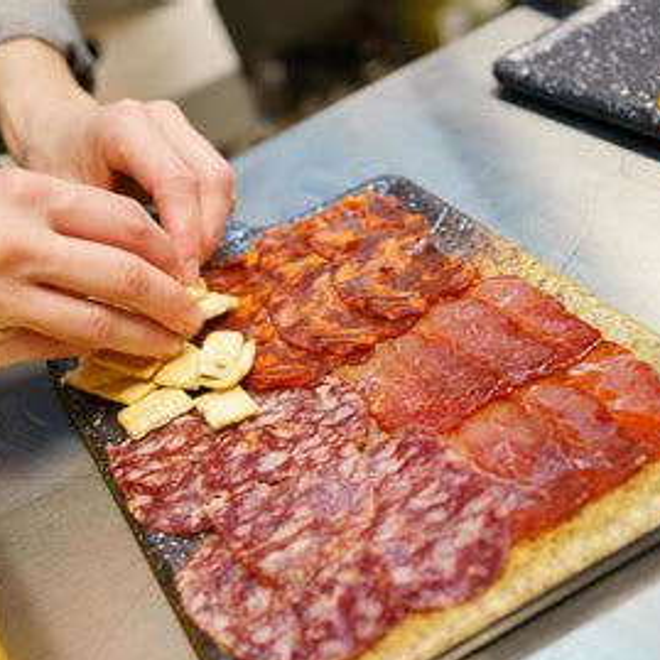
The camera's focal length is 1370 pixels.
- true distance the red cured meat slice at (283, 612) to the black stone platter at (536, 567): 4.0 in
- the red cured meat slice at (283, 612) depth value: 21.6 in
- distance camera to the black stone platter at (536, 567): 21.0 in
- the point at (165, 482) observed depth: 24.4 in
